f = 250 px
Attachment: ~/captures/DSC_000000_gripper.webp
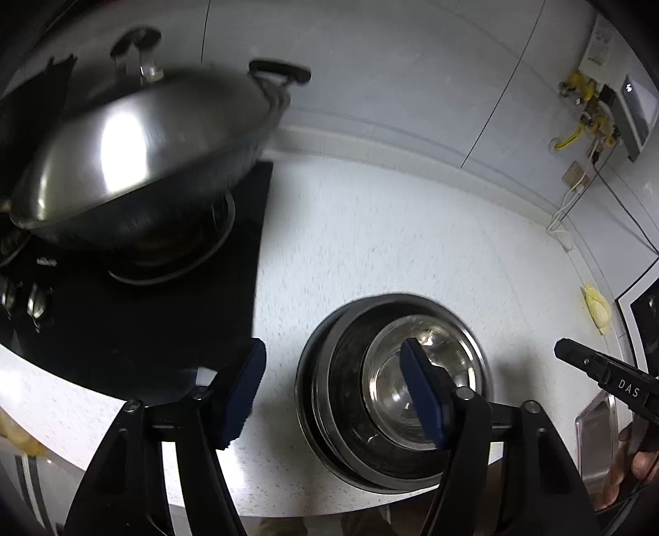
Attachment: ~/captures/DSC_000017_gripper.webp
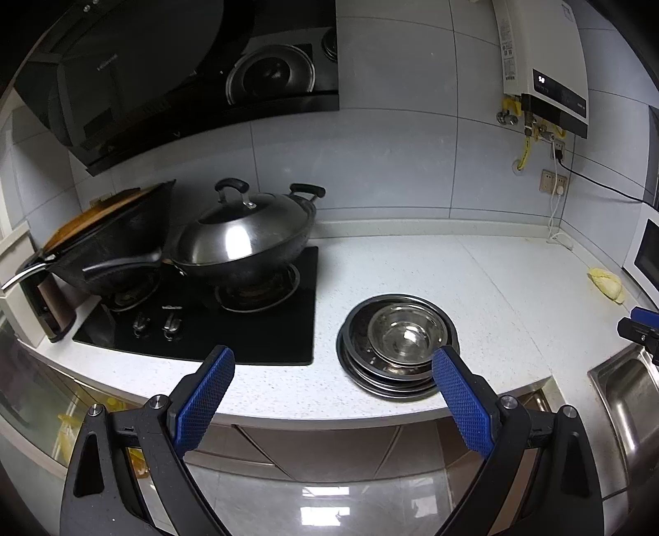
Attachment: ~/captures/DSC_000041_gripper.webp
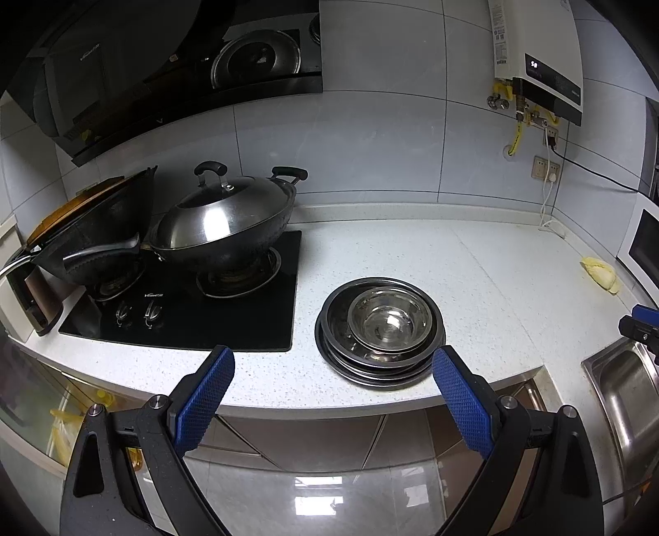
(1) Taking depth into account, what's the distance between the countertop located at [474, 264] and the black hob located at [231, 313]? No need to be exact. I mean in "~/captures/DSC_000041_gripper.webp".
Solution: Best guess: 560 mm.
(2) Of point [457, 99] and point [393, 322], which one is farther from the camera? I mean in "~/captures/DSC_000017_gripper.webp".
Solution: That's point [457, 99].
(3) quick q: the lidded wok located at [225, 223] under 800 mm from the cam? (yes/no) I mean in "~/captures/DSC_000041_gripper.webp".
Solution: Yes
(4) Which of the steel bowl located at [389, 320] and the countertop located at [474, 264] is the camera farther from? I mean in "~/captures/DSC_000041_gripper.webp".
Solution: The countertop, it's more distant.
